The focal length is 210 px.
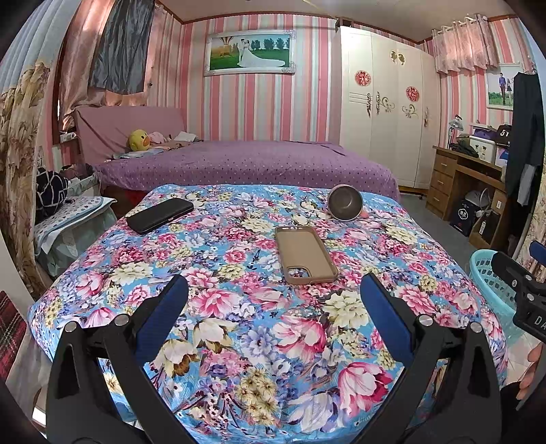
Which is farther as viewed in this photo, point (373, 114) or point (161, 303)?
point (373, 114)

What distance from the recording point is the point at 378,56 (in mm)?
1817

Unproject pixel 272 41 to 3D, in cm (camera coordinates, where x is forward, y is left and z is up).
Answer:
(226.9, 0.7, 255.6)

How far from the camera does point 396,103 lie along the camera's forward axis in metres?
2.06

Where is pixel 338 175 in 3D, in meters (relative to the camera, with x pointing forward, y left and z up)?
(1.101, -0.361, 0.233)

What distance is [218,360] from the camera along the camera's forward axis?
162 mm

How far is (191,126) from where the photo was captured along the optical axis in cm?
284.3

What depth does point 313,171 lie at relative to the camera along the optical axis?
1.10m

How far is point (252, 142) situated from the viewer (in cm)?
229.7

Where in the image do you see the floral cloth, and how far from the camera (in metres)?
(238, 341), 0.184 metres

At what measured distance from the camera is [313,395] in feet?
0.43

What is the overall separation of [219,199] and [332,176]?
76.3 cm

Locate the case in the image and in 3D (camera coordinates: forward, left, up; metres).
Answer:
(304, 254), at (0.324, -0.050, -0.058)

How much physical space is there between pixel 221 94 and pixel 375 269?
3.15 m

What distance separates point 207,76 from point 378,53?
7.943 feet

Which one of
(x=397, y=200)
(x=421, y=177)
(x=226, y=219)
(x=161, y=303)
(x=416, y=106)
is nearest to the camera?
(x=161, y=303)

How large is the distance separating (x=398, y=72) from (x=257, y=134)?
220.9 cm

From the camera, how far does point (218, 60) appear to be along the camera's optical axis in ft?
7.90

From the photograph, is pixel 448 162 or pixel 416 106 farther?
pixel 416 106
